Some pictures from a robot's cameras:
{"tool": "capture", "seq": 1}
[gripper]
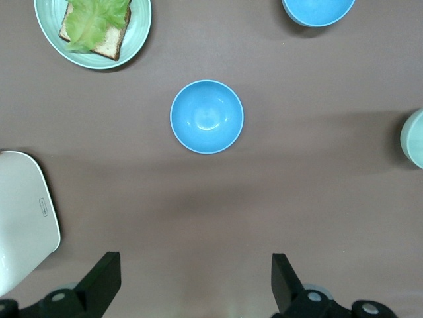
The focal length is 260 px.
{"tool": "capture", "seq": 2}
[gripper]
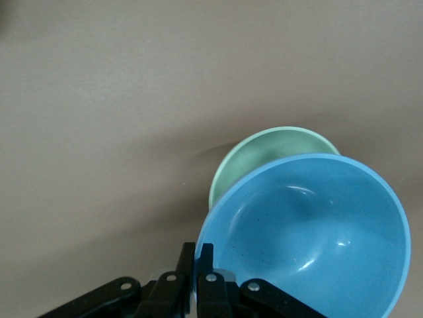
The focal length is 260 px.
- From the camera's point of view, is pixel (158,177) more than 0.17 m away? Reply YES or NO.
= YES.
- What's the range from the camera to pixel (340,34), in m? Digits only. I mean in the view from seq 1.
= 0.49
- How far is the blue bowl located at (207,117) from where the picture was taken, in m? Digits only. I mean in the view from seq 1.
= 0.50
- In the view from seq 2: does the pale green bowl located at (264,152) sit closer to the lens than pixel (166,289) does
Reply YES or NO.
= NO.
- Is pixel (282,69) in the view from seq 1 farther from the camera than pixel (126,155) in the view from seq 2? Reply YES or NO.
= YES.
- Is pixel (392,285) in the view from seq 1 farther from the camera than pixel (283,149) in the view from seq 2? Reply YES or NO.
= YES.
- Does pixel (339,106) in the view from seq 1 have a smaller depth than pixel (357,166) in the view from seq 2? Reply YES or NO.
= NO.
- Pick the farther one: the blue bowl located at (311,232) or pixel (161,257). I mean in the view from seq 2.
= pixel (161,257)
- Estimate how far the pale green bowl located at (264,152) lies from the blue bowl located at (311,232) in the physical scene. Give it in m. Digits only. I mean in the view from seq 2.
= 0.09
